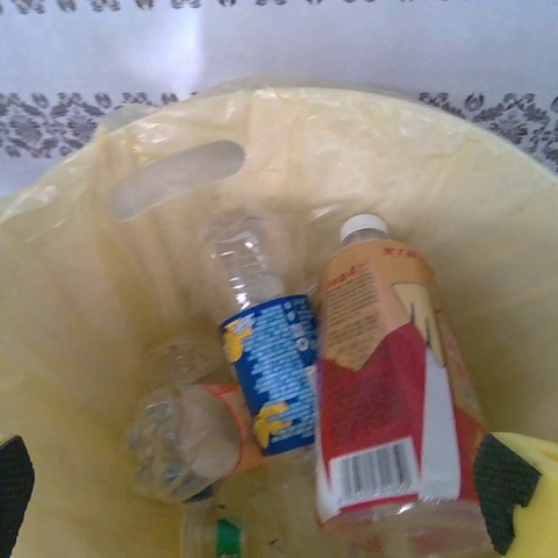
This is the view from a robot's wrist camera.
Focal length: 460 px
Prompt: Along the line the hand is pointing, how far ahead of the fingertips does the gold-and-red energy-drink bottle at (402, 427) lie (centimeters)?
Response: 6.0

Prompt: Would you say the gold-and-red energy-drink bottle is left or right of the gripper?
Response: right

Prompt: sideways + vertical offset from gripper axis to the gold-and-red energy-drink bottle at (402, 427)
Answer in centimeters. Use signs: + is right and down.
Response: [5.6, 4.9]

